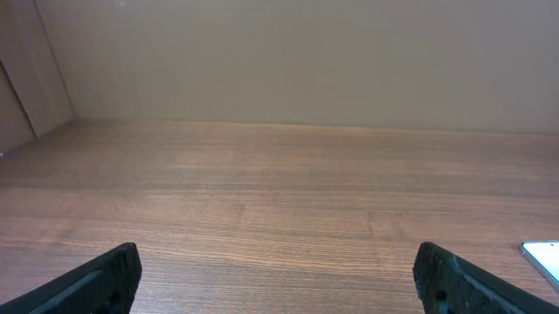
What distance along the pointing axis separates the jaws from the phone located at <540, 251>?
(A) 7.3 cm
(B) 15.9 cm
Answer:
(B)
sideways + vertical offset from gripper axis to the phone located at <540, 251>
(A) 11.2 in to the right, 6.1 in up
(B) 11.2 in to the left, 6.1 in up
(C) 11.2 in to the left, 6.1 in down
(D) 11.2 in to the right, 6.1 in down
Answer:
(D)
